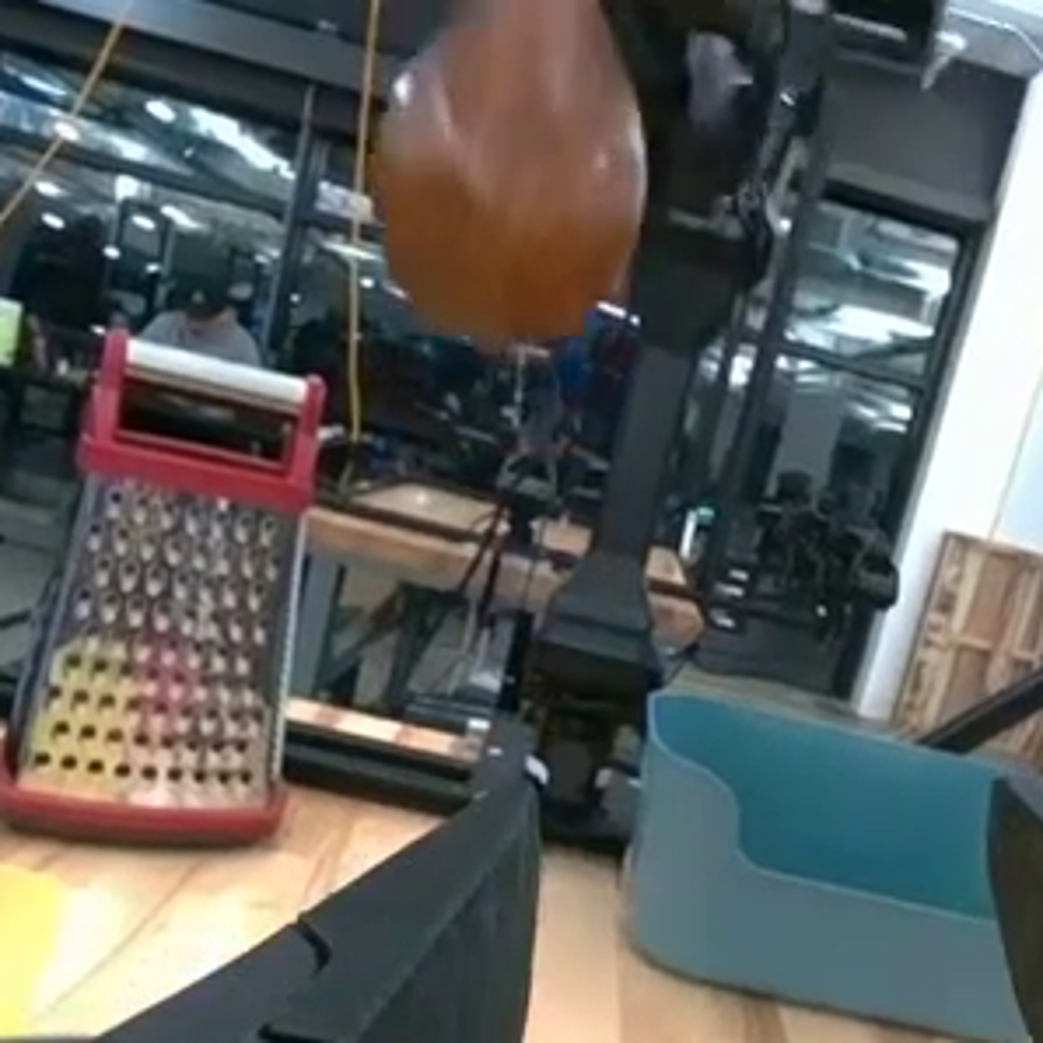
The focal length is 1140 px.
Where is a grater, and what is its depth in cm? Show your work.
Location: (134, 757)
Edges: (119, 836), (232, 367)
Span in pixels = √((232 − 119)² + (836 − 367)²) = 482 px
Actual span ≈ 25.1 cm
Distance = focal length × actual span / span in pixels = 1140 × 25.1 / 482 = 59.4 cm
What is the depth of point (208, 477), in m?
0.580
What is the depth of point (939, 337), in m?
4.928
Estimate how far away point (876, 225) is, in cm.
486.4
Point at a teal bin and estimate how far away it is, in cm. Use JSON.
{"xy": [813, 897], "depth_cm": 58.2}
